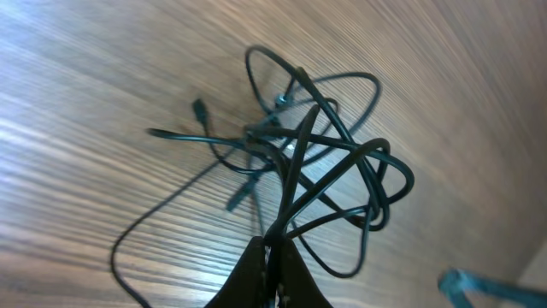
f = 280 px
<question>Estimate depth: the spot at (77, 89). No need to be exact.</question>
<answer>20cm.</answer>
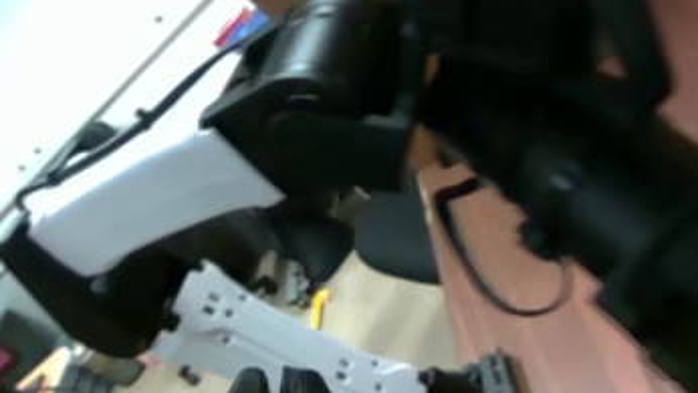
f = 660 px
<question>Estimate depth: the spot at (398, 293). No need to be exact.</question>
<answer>223cm.</answer>
